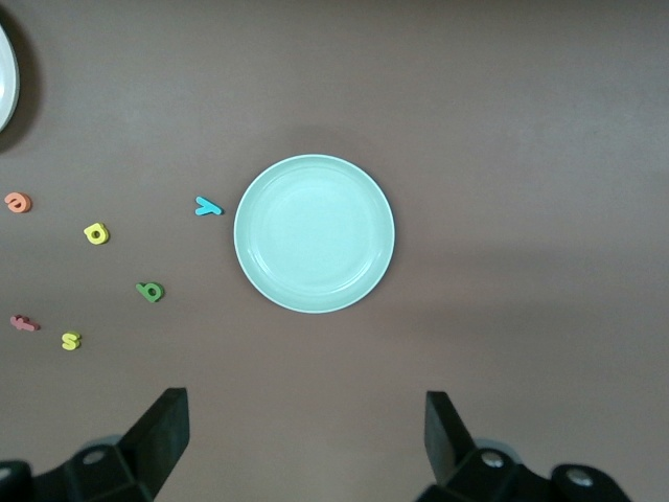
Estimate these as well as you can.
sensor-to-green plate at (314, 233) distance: 20in
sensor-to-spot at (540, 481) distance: 4in
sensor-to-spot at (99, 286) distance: 21in
